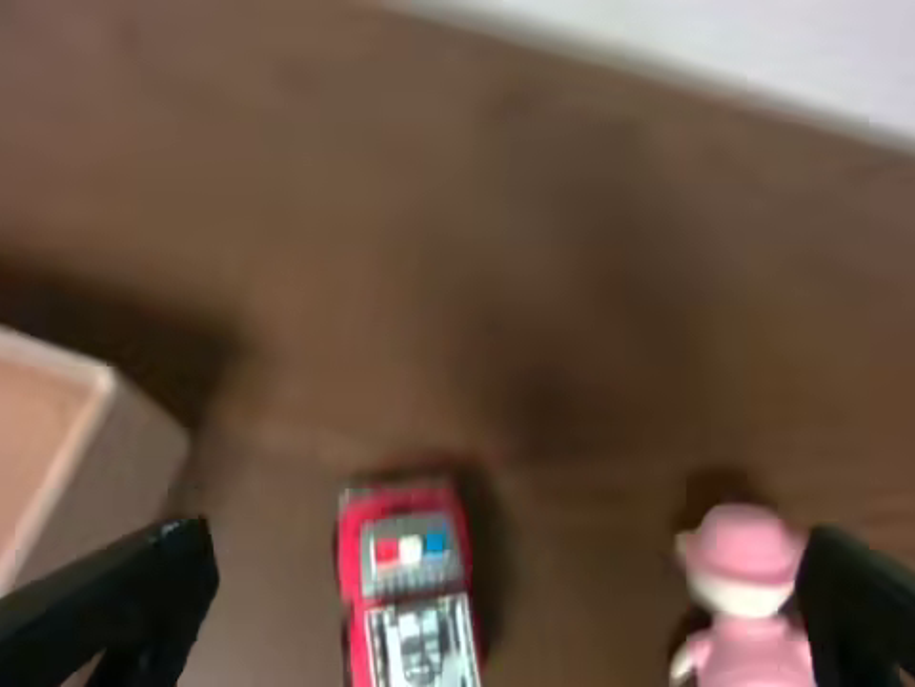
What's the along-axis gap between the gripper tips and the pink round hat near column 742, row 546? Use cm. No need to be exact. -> 16 centimeters.
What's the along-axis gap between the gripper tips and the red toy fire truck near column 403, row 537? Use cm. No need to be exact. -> 12 centimeters.
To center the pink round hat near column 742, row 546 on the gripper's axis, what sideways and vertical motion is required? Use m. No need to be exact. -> 0.12 meters to the right; 0.14 meters down.
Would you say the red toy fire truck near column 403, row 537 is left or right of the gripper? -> Left.
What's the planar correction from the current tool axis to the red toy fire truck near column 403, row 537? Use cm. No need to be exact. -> 4 centimeters to the left; 10 centimeters down.
